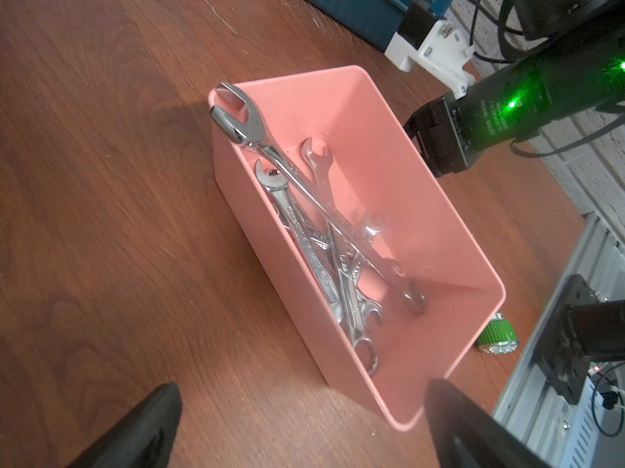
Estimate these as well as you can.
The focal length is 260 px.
If I'm looking through this camera, how far away is the spot at <169, 422>? Report lengths in centimetres. Round it.
=> 8 cm
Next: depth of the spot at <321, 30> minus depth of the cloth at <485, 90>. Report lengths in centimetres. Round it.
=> no cloth in this image
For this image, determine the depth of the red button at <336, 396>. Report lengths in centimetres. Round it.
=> red button not visible
Which is farther from the spot the photo was taken from, the spot at <188, 98> or the spot at <120, 258>?
=> the spot at <188, 98>
Where in the image do you see the pink storage box, and how far from the camera (in centimetres)?
=> <402, 162>, 25 cm
